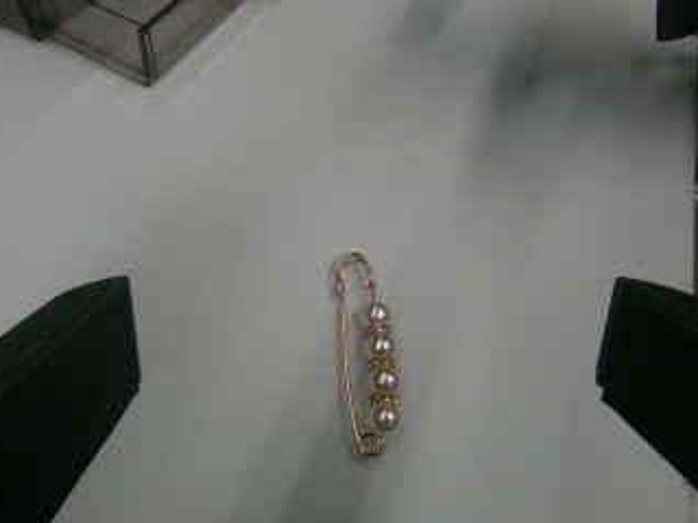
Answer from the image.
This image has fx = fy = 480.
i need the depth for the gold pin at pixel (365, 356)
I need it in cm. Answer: 17.8 cm
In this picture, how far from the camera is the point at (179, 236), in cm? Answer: 19.2 cm
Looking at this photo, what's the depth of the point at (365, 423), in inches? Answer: 6.6 in
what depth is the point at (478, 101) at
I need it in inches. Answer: 10.4 in
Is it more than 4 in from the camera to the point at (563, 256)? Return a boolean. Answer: true
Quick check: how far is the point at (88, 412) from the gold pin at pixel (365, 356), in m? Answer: 0.118 m
